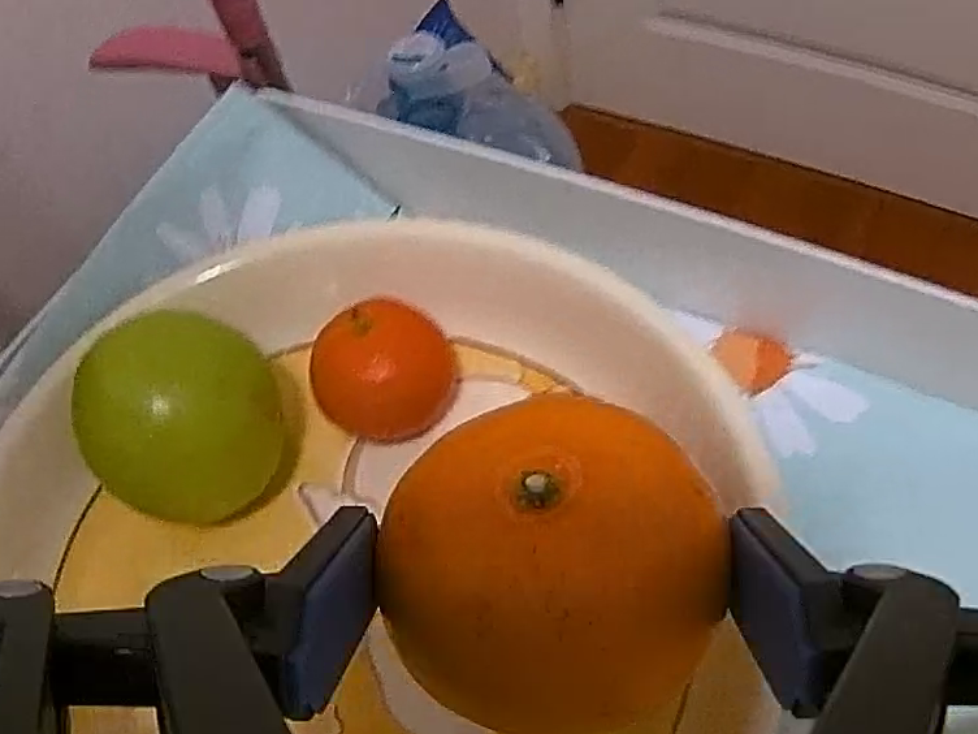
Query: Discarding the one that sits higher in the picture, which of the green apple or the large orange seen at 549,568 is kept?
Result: The large orange
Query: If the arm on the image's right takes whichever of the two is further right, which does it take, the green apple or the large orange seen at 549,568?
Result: The large orange
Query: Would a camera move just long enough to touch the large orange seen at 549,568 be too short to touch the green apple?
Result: Yes
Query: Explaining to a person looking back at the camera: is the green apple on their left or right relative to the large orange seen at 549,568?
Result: Right
